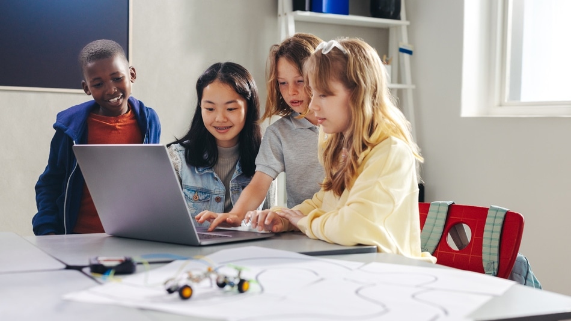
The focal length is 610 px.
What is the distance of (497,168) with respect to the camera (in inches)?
109

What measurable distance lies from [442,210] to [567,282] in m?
1.26

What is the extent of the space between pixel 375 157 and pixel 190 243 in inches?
16.2

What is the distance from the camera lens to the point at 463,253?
4.75 feet

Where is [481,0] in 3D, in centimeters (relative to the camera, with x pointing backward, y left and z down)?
(-293, -93, -76)

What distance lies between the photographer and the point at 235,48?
3053 mm

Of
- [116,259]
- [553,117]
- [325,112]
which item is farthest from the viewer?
[553,117]

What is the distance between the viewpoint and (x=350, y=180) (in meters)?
1.33

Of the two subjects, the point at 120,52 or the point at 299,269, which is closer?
the point at 299,269

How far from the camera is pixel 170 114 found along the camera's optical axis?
9.61 feet

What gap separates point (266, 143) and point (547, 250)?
147 cm

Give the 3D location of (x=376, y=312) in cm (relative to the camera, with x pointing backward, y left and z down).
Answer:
(-71, -11, 18)

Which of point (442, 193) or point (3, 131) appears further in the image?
point (442, 193)

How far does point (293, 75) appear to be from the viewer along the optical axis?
1726 millimetres

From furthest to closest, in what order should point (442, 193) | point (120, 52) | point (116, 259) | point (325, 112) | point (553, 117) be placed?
point (442, 193)
point (553, 117)
point (120, 52)
point (325, 112)
point (116, 259)

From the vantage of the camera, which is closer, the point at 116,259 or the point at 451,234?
the point at 116,259

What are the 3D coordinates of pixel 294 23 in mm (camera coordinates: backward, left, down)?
(-3121, -47, -699)

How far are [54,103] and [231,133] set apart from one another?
1233mm

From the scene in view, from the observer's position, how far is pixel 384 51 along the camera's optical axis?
342 cm

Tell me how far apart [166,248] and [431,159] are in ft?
7.23

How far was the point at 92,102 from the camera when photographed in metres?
1.82

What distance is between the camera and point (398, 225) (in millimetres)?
1241

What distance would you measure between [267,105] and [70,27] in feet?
4.28
